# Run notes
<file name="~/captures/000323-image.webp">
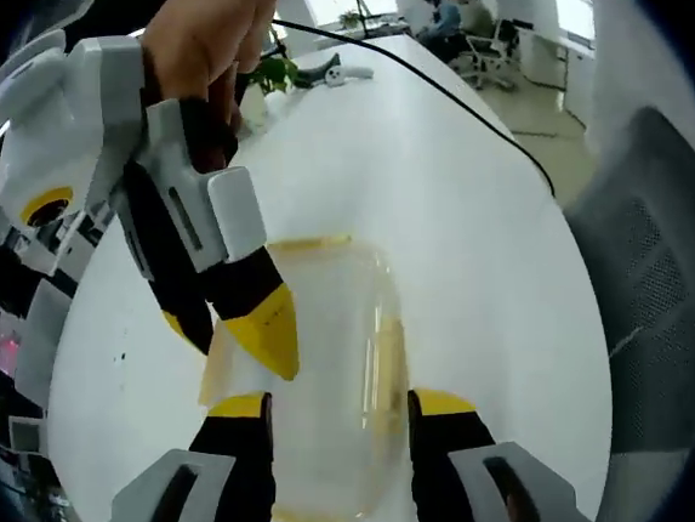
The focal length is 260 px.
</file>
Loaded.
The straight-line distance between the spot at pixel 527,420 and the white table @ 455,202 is 22.2 cm.
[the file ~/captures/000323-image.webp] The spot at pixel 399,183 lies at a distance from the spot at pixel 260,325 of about 24.7 cm.
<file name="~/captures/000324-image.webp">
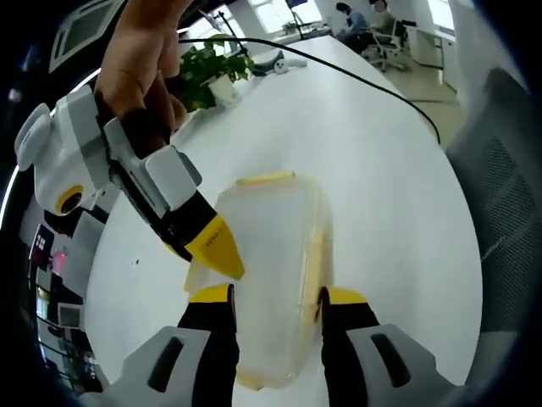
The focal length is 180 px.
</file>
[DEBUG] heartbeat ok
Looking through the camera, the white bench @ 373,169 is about 21.1 cm away.
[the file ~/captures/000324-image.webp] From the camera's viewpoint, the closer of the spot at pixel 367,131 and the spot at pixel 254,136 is the spot at pixel 367,131.
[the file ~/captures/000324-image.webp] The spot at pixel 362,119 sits 26.9 cm from the camera.
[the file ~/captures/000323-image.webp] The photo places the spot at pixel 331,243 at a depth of 26.7 cm.
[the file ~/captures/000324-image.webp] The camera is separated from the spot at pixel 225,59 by 43.0 cm.
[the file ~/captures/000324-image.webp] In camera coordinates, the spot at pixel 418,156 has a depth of 18.9 cm.
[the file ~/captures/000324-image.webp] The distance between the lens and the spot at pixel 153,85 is 8.8 cm.
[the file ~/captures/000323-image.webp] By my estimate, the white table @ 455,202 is 25.7 cm from the camera.
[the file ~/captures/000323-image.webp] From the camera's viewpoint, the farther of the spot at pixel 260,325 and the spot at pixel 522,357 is the spot at pixel 522,357.
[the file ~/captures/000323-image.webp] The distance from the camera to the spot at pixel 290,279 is 25.6 cm.
